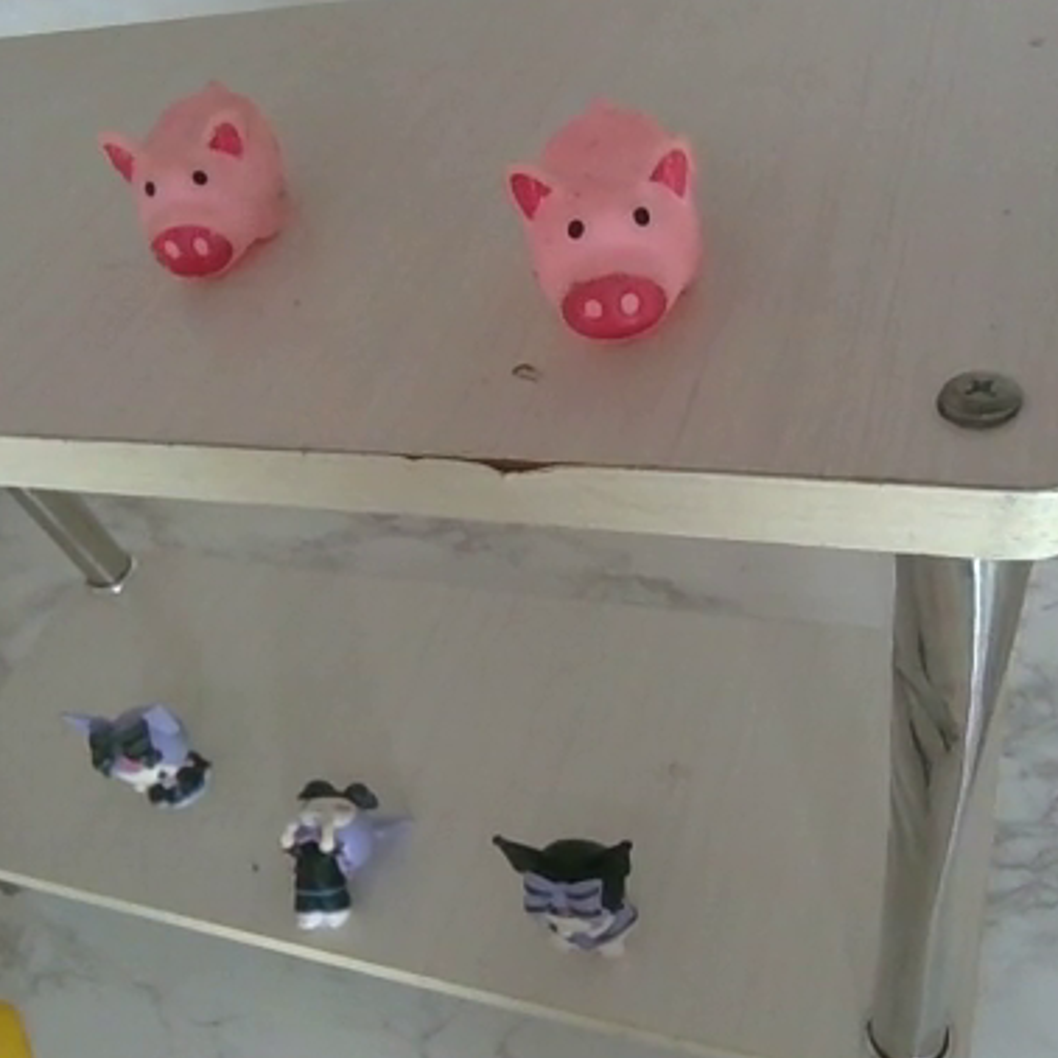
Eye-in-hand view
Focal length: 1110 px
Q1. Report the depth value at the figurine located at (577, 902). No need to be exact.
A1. Approximately 16 inches.

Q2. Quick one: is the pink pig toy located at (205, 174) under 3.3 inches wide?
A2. Yep.

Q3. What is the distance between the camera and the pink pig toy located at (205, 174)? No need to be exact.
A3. Approximately 9 inches.

